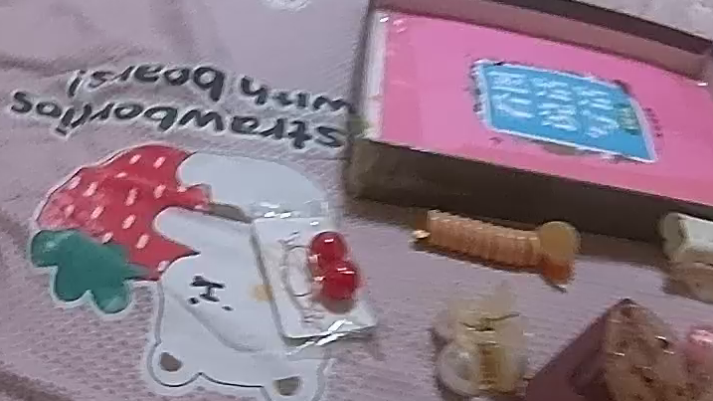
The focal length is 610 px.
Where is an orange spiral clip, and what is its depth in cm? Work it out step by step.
Location: (488, 242)
Edges: (427, 215), (575, 259)
Size in the image = sqrt((575 - 427)**2 + (259 - 215)**2) = 154 px
Physical size ~ 7.7 cm
Depth = focal length * physical size / size in the image = 610 * 7.7 / 154 = 30.5 cm
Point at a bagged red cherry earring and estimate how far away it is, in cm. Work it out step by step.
Location: (329, 270)
Edges: (268, 287), (352, 261)
Size in the image = sqrt((352 - 268)**2 + (287 - 261)**2) = 88 px
Physical size ~ 3.9 cm
Depth = focal length * physical size / size in the image = 610 * 3.9 / 88 = 27.0 cm
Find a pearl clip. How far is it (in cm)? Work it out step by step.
Location: (478, 344)
Edges: (478, 299), (483, 394)
Size in the image = sqrt((483 - 478)**2 + (394 - 299)**2) = 95 px
Physical size ~ 4.0 cm
Depth = focal length * physical size / size in the image = 610 * 4.0 / 95 = 25.7 cm
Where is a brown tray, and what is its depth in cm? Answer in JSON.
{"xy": [578, 202], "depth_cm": 31.0}
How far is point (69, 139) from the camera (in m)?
0.317
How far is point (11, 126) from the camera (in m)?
0.316
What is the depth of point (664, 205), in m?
0.306
